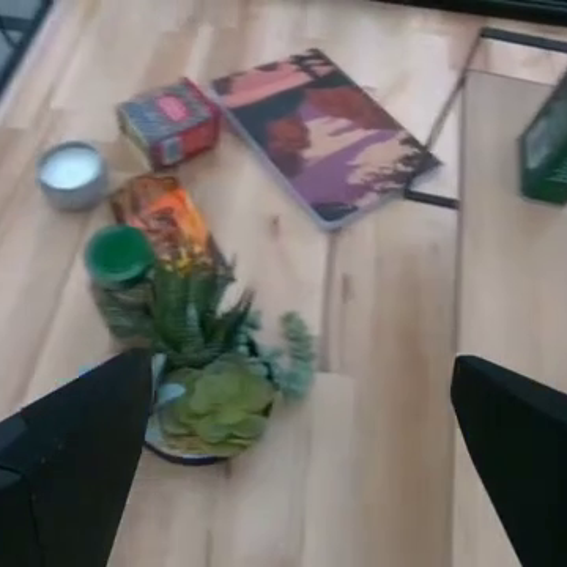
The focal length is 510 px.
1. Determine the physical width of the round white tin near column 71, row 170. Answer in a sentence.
It measures about 6.0 cm.
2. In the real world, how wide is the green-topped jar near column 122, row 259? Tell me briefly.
Somewhere near 3.9 cm.
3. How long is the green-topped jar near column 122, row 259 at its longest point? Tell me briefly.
Best guess, 8.0 cm.
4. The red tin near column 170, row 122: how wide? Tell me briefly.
Around 8.5 cm across.
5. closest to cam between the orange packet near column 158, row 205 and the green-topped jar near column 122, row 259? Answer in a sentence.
The green-topped jar is closest.
